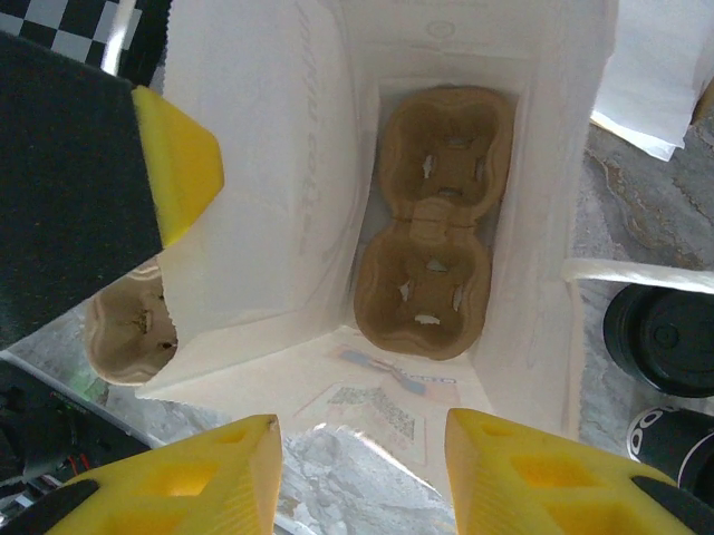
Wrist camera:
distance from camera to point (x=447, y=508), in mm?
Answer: Depth: 379 mm.
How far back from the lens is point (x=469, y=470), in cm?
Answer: Maybe 7.7 cm.
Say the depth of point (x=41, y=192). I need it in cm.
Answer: It's about 7.9 cm away.
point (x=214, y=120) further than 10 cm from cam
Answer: yes
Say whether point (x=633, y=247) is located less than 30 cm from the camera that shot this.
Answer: no
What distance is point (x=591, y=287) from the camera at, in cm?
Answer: 37.4 cm.
